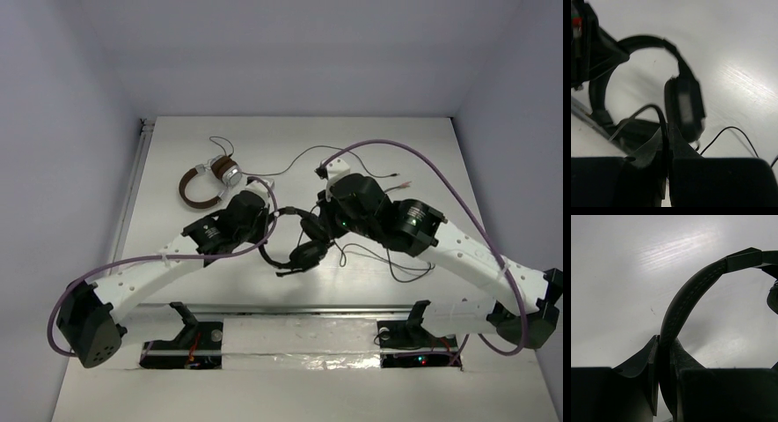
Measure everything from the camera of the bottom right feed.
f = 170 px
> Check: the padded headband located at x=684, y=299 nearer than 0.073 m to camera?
No
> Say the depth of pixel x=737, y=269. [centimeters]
11.4 cm
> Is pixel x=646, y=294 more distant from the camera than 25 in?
No
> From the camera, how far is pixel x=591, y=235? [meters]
0.256 m
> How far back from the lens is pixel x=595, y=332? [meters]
0.266 m
